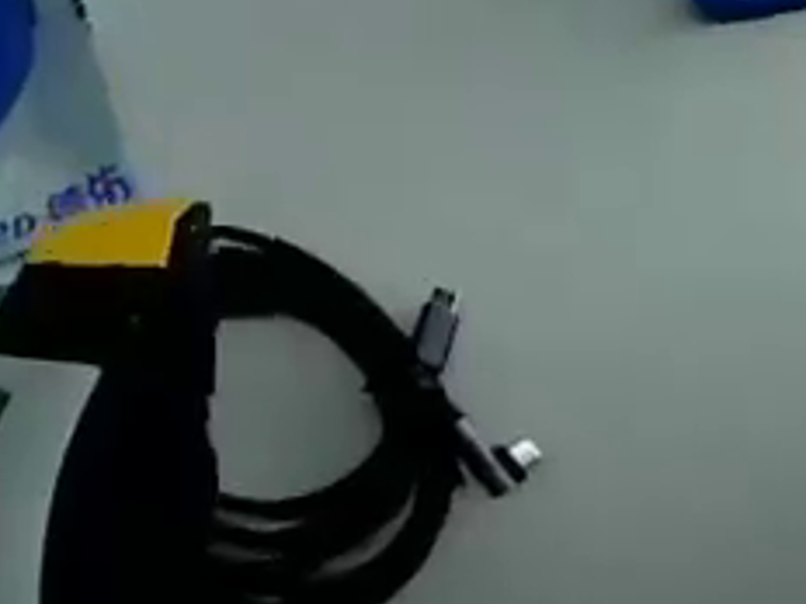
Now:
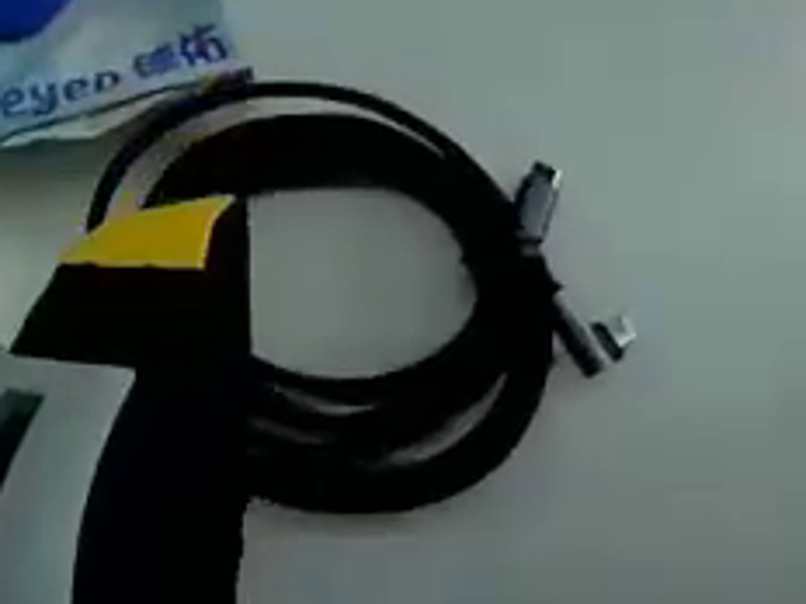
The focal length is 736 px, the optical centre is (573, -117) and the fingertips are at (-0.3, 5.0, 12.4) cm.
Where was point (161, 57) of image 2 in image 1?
[71, 198]
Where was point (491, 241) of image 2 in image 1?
[390, 373]
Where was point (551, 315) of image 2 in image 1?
[454, 441]
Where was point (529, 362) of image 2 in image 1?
[434, 487]
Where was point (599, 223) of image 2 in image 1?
[498, 345]
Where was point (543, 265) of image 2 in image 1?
[443, 394]
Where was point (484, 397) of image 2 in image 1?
[397, 515]
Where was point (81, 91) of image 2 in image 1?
[2, 236]
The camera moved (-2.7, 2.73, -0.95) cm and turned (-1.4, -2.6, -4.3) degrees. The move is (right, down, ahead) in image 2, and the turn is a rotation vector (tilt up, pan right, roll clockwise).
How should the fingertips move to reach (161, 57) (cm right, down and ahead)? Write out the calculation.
In image 1: (71, 198)
Lens distortion: too large to triangulate
Depth ≈ 17.8 cm
Right of the camera ≈ -11.5 cm
Down from the camera ≈ 4.9 cm
From the fingertips = (right, down, depth) - fingertips = (-11.5, 4.9, 17.8) - (-0.3, 5.0, 12.4) = (-11.2, -0.1, 5.4) cm
Between the fingers? no
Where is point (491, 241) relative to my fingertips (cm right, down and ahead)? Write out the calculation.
In image 1: (390, 373)
Lens distortion: too large to triangulate
Depth ≈ 16.5 cm
Right of the camera ≈ -2.0 cm
Down from the camera ≈ 8.8 cm
From the fingertips = (right, down, depth) - fingertips = (-2.0, 8.8, 16.5) - (-0.3, 5.0, 12.4) = (-1.7, 3.8, 4.1) cm
Between the fingers? no
